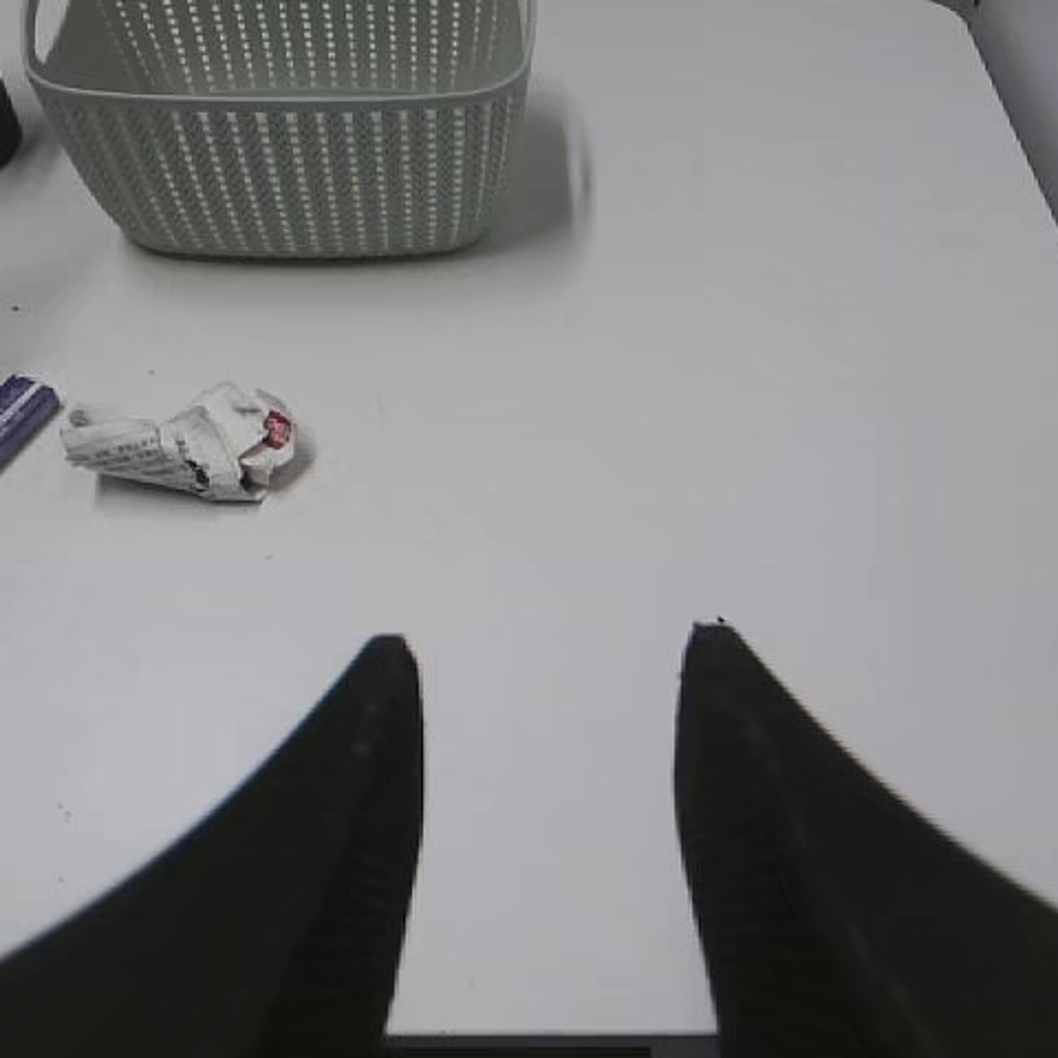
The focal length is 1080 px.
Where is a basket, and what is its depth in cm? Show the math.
Pixel: (281, 122)
Endpoints: (54, 130), (521, 130)
Span in the image = 521 - 54 = 467 px
Actual span ≈ 18.9 cm
Depth = focal length * actual span / span in the image = 1080 * 18.9 / 467 = 43.7 cm
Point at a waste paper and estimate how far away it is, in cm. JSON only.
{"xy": [190, 441], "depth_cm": 40.4}
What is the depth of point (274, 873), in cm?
7.4
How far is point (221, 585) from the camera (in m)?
0.395
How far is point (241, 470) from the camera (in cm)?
40.9
